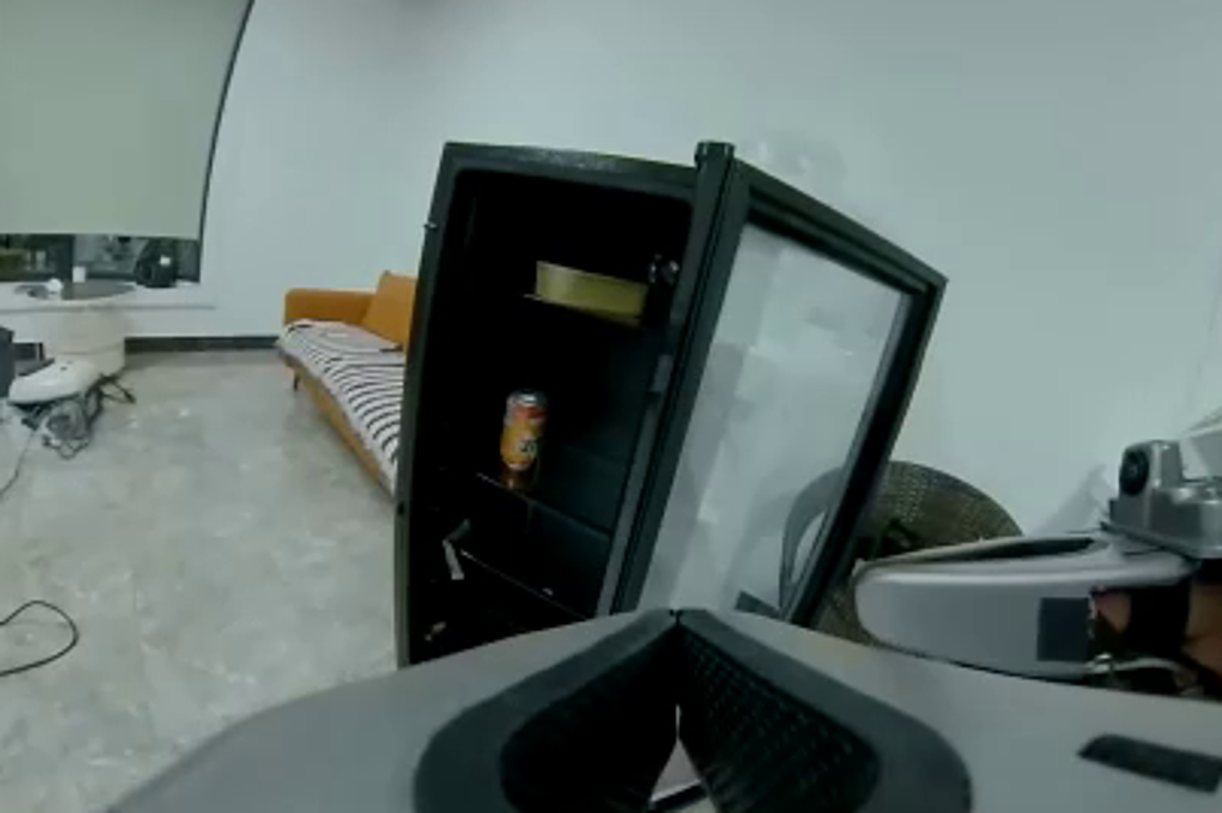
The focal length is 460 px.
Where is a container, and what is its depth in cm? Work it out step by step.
Location: (592, 289)
Endpoints: (536, 280), (642, 306)
Size in pixels = sqrt((642 - 536)**2 + (306 - 280)**2) = 109 px
Real size ~ 15.1 cm
Distance = focal length * real size / size in pixels = 460 * 15.1 / 109 = 63.7 cm
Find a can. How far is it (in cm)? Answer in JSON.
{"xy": [523, 432], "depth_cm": 66.7}
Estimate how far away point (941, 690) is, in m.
0.059
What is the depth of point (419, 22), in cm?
210.2
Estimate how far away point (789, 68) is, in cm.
102.0
